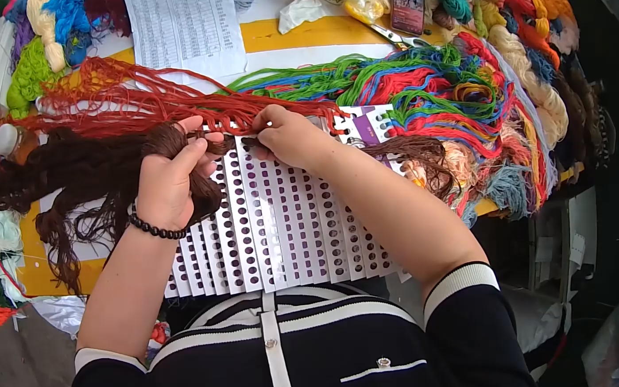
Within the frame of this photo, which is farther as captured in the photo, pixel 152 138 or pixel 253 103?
pixel 253 103

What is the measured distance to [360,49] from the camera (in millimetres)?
479

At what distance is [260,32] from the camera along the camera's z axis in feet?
1.482

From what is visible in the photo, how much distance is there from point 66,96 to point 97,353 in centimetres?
50.7

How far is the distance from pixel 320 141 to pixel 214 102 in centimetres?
21.2

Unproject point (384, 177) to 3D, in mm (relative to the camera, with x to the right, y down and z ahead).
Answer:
(84, -17, 299)

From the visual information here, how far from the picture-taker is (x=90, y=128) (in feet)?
1.261

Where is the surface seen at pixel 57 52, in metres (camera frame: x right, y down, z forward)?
(-0.518, -0.313, 0.337)

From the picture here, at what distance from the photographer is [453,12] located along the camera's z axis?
0.428m

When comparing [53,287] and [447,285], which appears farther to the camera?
[53,287]

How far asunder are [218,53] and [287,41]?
0.428 ft

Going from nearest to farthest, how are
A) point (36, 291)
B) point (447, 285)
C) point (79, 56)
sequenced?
point (447, 285), point (36, 291), point (79, 56)

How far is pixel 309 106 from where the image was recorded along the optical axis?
1.316 ft

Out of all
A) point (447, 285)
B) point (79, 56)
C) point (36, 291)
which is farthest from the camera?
point (79, 56)

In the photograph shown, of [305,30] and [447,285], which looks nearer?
[447,285]

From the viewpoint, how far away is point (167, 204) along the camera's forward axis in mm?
262

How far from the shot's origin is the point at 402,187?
0.296 meters

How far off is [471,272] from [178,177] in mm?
340

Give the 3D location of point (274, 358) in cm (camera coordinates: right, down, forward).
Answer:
(-2.8, 15.7, 22.7)

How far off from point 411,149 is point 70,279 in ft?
2.062

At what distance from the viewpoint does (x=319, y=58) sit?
46.5cm

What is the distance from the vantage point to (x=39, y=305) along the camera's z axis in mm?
594

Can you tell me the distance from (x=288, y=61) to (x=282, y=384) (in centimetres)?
48.0
